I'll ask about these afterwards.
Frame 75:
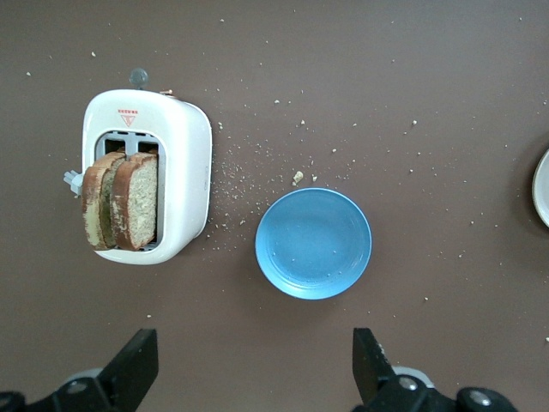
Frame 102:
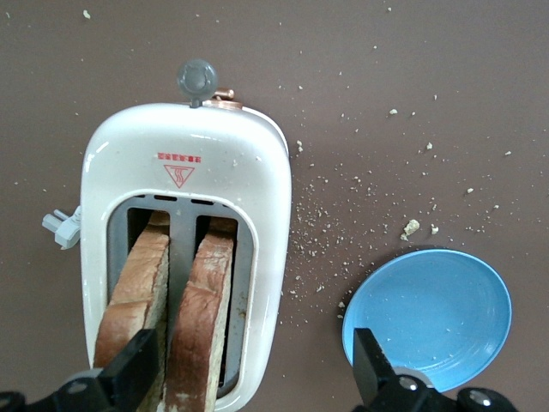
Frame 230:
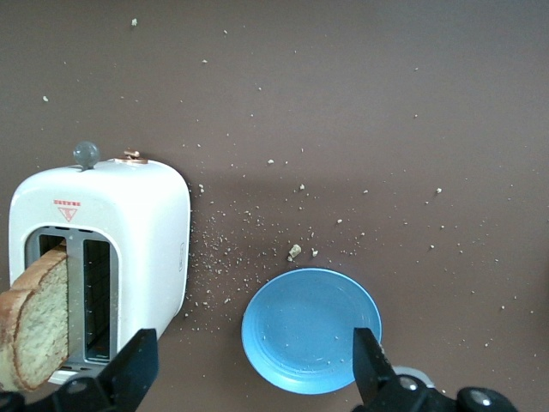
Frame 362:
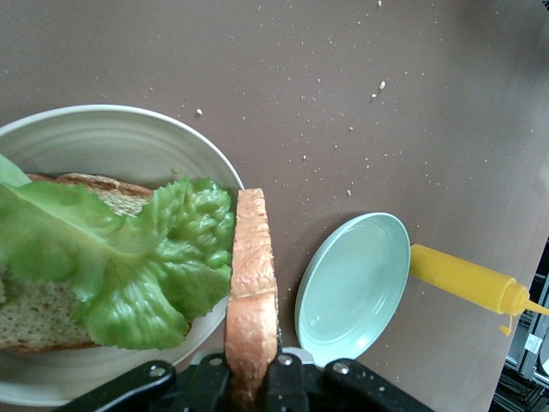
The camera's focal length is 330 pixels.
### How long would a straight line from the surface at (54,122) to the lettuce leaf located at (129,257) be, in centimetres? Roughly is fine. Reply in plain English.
The estimated distance from the lettuce leaf located at (129,257) to the surface at (54,122) is 9 centimetres.

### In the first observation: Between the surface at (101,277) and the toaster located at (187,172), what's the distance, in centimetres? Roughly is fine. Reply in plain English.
In the real scene, the surface at (101,277) and the toaster located at (187,172) are separated by 32 centimetres, point to point.

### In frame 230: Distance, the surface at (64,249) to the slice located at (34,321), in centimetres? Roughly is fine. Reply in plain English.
The segment joining the surface at (64,249) and the slice located at (34,321) has a length of 7 centimetres.

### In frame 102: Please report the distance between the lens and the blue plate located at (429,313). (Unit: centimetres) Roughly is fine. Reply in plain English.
The z-distance from the camera to the blue plate located at (429,313) is 40 centimetres.

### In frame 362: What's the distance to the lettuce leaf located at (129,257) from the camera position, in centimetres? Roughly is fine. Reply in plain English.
The depth of the lettuce leaf located at (129,257) is 21 centimetres.

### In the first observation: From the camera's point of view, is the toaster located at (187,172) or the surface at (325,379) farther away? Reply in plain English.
Of the surface at (325,379) and the toaster located at (187,172), the one sitting further away is the surface at (325,379).

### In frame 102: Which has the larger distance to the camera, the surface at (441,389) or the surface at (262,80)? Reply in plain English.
Of the surface at (441,389) and the surface at (262,80), the more distant from the viewpoint is the surface at (441,389).

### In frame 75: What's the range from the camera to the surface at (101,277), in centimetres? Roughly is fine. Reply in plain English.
The camera sees the surface at (101,277) at a depth of 60 centimetres.

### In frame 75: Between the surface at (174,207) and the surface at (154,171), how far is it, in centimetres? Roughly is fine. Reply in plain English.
Between the surface at (154,171) and the surface at (174,207), the distance is 5 centimetres.

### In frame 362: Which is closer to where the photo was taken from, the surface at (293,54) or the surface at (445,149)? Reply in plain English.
Of the two, the surface at (293,54) and the surface at (445,149), the one nearest the camera is the surface at (293,54).

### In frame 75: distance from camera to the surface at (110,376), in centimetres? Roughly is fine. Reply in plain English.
The camera's distance to the surface at (110,376) comes out to 11 centimetres.

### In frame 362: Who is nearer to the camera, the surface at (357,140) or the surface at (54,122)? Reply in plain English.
Of the surface at (357,140) and the surface at (54,122), the camera is closer to the surface at (54,122).

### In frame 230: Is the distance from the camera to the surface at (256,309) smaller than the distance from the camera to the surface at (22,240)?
Nope

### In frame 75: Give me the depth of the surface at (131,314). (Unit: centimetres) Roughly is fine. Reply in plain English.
The distance between the lens and the surface at (131,314) is 62 centimetres.

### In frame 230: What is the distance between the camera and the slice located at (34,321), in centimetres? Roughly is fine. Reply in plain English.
The z-distance from the camera to the slice located at (34,321) is 27 centimetres.

